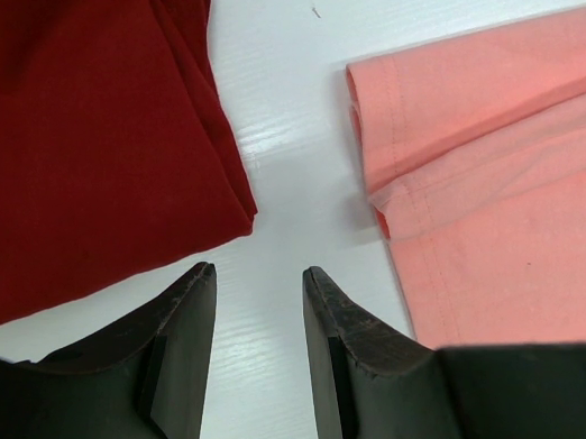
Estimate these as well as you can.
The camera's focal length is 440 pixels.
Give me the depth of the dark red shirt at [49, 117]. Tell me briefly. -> It's about 208 millimeters away.
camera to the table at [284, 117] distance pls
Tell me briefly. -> About 240 millimeters.
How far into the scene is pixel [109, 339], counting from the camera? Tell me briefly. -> About 83 millimeters.
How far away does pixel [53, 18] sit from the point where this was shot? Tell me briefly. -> Close to 202 millimeters.
